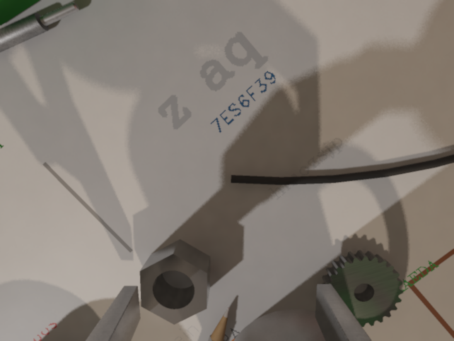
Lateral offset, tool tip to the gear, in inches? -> right by 3.0 inches
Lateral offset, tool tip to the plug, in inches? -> left by 3.4 inches
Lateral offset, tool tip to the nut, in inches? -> left by 1.2 inches
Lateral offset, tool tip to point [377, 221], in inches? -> right by 3.0 inches
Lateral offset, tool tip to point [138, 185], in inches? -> left by 1.8 inches
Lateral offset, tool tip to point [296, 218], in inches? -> right by 1.4 inches
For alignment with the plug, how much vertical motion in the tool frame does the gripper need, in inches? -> up by 5.0 inches
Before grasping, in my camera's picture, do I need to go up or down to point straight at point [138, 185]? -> up
